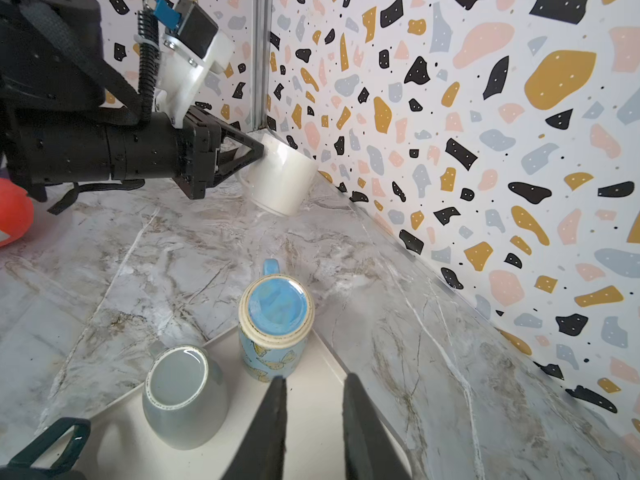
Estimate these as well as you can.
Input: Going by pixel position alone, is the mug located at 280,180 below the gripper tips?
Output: no
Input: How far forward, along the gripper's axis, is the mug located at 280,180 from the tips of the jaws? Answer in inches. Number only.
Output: 10.6
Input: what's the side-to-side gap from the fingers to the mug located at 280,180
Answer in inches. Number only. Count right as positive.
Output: -1.8
